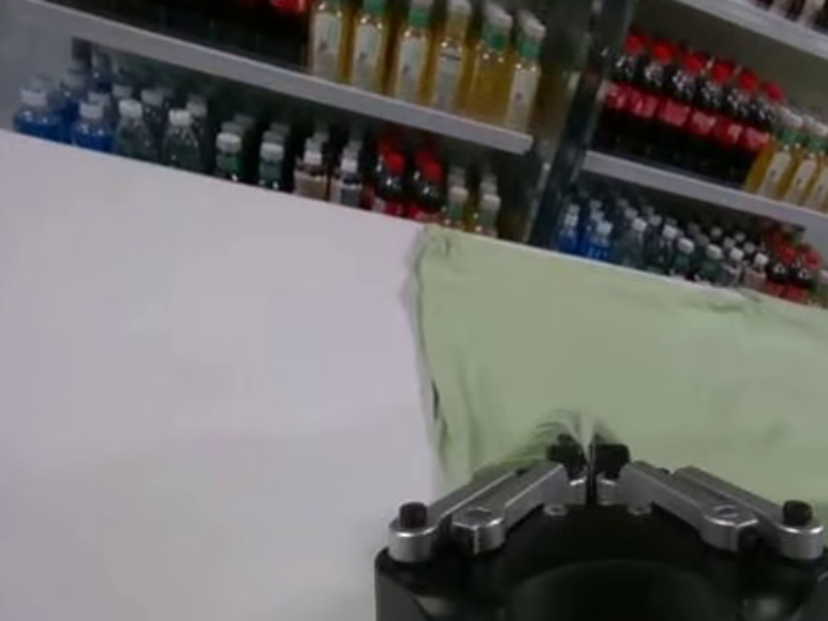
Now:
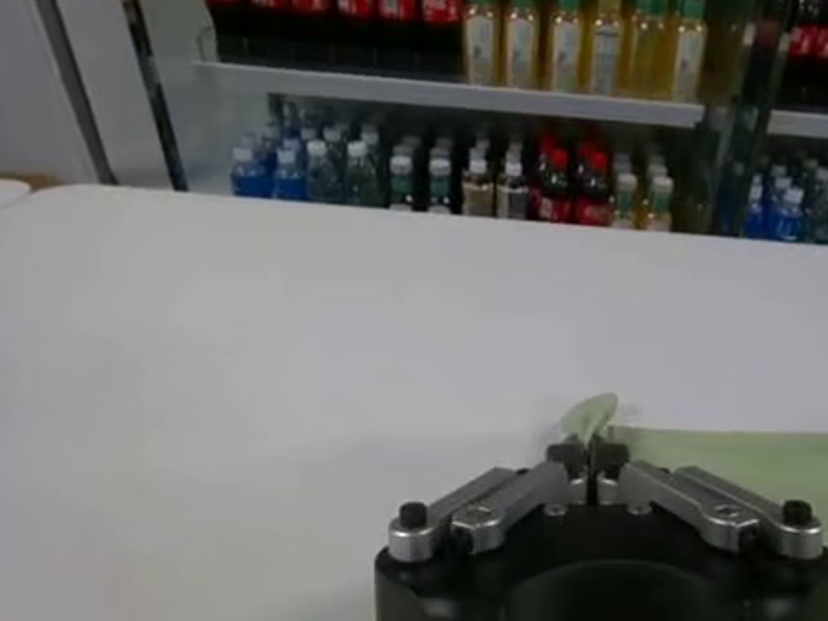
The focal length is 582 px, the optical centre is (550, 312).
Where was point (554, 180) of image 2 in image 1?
[389, 182]
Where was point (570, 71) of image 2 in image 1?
[413, 83]
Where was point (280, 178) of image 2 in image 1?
[79, 132]
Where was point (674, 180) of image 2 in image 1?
[502, 199]
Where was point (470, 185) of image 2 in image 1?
[303, 174]
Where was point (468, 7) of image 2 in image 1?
[318, 2]
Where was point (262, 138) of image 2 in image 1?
[61, 85]
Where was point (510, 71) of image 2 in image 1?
[355, 71]
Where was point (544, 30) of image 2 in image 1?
[392, 40]
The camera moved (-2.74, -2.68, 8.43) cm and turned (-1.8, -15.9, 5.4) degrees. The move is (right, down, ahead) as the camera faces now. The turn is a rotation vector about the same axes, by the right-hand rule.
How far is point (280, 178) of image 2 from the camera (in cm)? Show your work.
Match in image 1: (79, 132)
Lens distortion: small
With the camera's turn undone = (79, 132) rotated by (1.8, 15.9, -5.4) degrees = (287, 174)
Disparity in x = 287 - 280 = 7 px, too small to triangulate
Estimated depth ≈ 108.4 cm
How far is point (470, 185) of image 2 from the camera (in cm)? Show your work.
Match in image 1: (303, 174)
Lens distortion: small
With the camera's turn undone = (303, 174) rotated by (1.8, 15.9, -5.4) degrees = (465, 181)
Disparity in x = 465 - 470 = -5 px, too small to triangulate
Estimated depth ≈ 111.1 cm
